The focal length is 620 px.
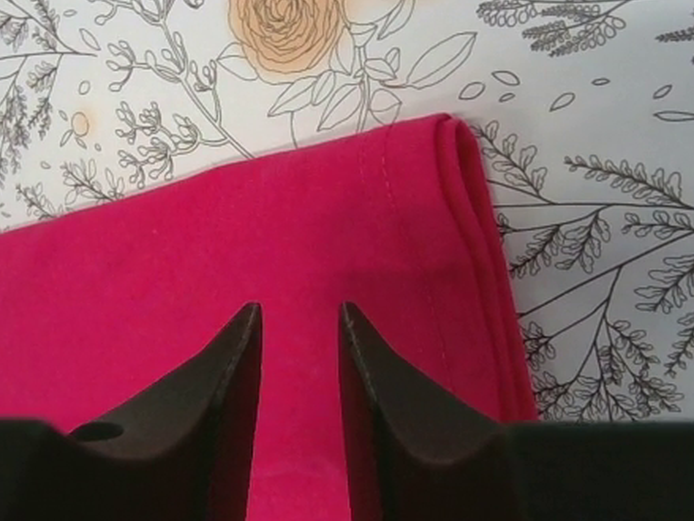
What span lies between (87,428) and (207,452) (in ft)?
0.053

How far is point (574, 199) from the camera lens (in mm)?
149

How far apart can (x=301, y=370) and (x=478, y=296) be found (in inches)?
2.38

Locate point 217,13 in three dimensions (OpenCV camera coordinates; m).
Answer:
(-0.039, -0.075, 0.182)

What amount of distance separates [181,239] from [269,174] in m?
0.044

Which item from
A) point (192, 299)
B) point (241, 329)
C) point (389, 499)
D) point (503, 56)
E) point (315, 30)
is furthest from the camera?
point (192, 299)

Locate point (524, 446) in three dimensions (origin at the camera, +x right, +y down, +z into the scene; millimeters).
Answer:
(10, 10, 35)

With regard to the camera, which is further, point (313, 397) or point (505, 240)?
point (313, 397)

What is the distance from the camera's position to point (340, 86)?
170 millimetres

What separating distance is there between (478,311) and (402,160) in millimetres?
42

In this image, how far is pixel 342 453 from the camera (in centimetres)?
19.0

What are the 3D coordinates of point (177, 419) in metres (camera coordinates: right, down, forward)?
(-0.022, 0.021, 0.080)

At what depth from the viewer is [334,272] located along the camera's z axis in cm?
17.2

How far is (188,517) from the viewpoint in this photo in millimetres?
61

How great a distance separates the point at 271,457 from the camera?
199mm

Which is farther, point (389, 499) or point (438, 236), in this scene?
point (438, 236)

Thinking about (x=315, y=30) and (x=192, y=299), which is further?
(x=192, y=299)

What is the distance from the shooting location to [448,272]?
15.7 cm

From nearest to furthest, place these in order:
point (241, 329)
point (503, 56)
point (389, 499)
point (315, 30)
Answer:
point (389, 499)
point (241, 329)
point (503, 56)
point (315, 30)

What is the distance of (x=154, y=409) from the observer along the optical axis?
0.083 m

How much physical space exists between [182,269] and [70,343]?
7.3 cm

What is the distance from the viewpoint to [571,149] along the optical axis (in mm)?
147

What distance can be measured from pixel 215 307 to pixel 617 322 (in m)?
0.115
